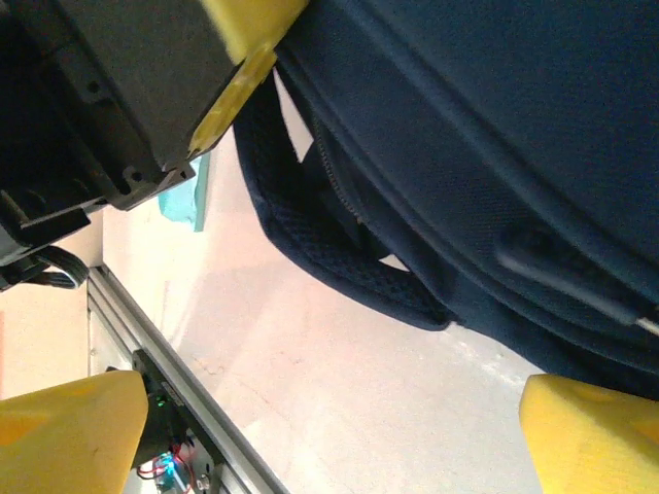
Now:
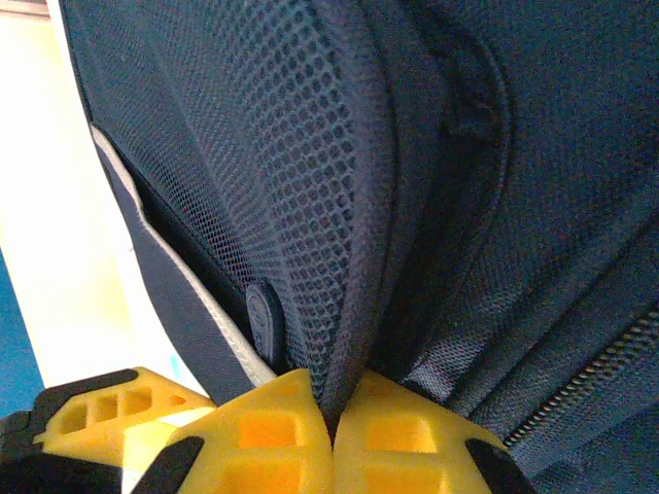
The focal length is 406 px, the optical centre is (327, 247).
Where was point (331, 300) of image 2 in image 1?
moved
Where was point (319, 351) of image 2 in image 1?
moved
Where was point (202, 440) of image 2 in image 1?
on the gripper
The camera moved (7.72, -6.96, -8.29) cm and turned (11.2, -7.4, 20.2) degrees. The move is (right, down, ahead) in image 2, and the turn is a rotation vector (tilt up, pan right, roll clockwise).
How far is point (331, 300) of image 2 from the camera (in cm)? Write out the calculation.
In image 1: it moved, so can't triangulate
Depth ≈ 7.0 cm
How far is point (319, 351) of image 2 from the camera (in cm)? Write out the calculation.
In image 1: it moved, so can't triangulate
Depth ≈ 7.4 cm
